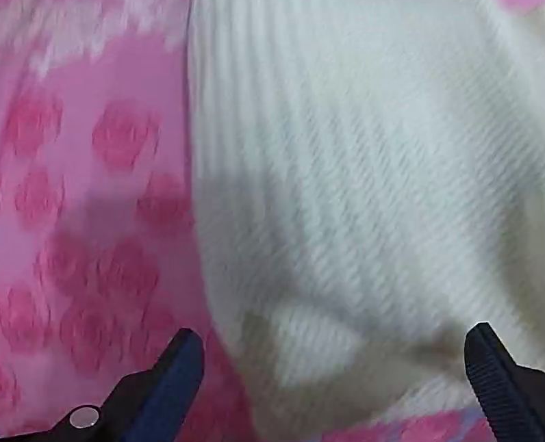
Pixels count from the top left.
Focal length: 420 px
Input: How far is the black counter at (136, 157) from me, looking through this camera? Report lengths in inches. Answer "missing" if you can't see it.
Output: missing
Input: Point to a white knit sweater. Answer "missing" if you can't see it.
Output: (388, 154)
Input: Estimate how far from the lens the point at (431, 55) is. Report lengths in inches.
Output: It's about 9 inches away.
